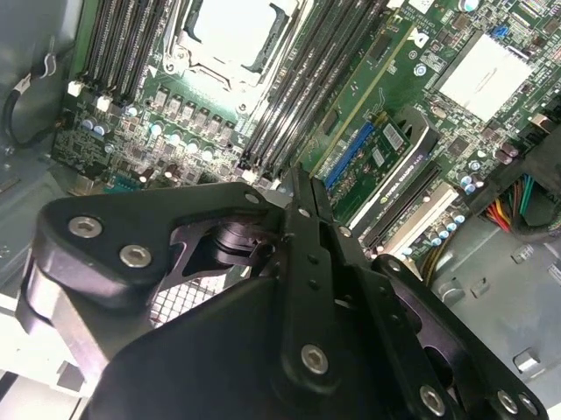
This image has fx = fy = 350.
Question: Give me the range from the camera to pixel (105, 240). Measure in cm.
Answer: About 7.3 cm.

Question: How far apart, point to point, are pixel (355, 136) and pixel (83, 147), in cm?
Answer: Best guess: 21.3 cm.

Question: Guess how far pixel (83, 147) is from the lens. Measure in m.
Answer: That's 0.275 m.

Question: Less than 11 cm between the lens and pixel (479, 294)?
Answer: no

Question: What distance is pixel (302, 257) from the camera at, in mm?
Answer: I'd say 94 mm.

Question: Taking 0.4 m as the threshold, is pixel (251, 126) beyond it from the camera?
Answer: no

